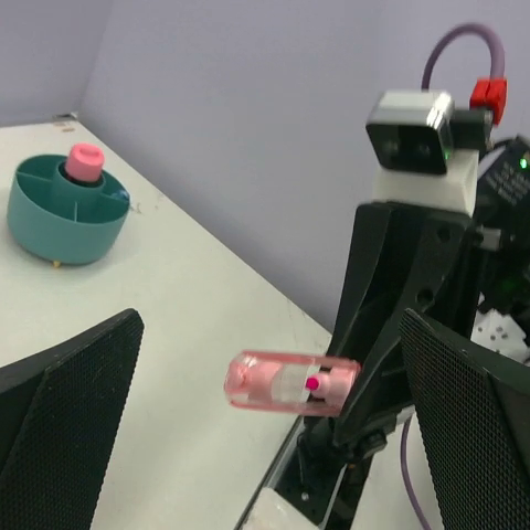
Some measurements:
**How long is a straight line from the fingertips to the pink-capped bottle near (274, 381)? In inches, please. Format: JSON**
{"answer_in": 2.2}

